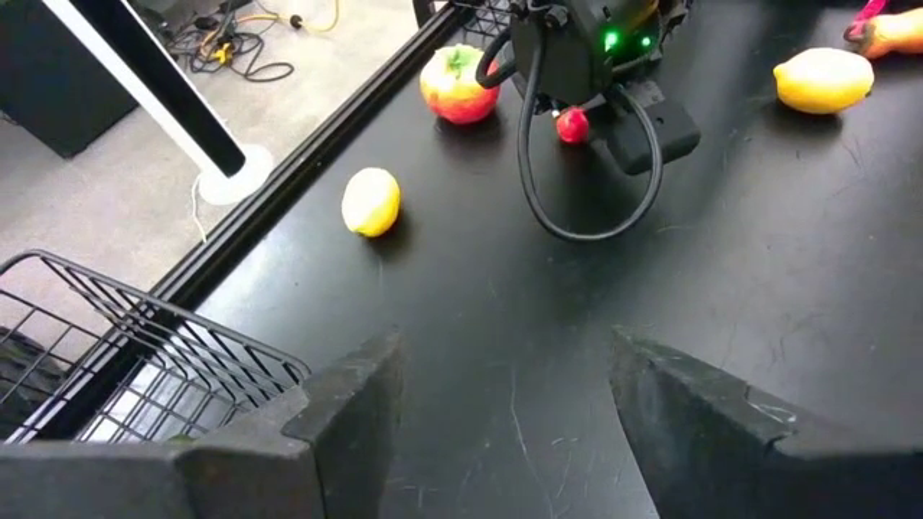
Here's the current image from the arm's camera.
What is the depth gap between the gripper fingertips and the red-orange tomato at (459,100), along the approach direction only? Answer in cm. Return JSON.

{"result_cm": 38.3}

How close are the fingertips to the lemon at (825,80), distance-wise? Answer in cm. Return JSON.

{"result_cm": 44.4}

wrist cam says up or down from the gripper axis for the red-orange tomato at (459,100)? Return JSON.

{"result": "up"}

